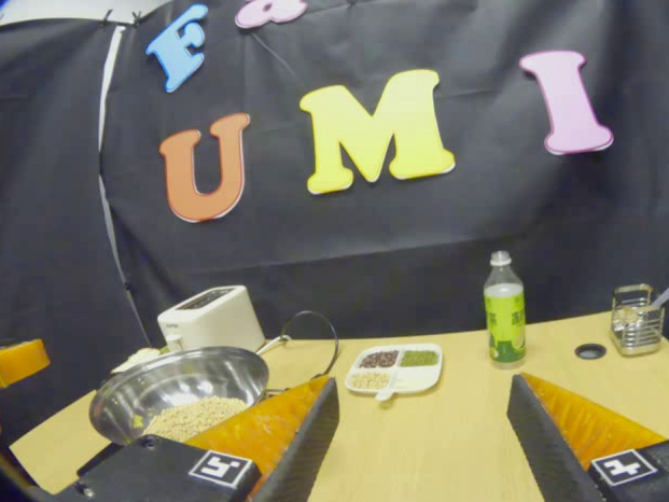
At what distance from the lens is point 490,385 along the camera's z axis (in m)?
0.442

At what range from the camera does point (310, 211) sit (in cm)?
84.6

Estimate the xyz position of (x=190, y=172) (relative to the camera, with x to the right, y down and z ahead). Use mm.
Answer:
(-424, -243, 910)

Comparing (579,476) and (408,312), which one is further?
(408,312)

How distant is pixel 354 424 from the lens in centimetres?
43.2

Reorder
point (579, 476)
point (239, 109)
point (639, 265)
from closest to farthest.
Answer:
1. point (579, 476)
2. point (639, 265)
3. point (239, 109)

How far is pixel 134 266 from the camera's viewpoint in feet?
3.215

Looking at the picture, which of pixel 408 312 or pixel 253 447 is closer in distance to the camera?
pixel 253 447

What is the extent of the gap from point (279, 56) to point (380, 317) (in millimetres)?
836

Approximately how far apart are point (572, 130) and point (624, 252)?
1.175 feet

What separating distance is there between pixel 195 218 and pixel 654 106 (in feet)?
4.140

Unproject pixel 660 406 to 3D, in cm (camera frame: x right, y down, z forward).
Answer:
(38.0, 22.9, 23.8)

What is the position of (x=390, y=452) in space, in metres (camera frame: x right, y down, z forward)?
(0.052, 0.280, 0.354)

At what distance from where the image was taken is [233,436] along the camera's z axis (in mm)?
98

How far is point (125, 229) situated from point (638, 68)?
1538mm

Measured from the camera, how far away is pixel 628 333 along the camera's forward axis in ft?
1.203

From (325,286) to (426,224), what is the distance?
0.302 meters

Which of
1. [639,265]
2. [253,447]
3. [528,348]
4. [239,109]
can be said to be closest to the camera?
[253,447]

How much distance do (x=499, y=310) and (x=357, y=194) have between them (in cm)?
46.7

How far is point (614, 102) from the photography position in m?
0.543

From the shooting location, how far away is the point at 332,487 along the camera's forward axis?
30.9 centimetres

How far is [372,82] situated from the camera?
0.752m

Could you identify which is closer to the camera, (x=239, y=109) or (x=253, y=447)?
(x=253, y=447)
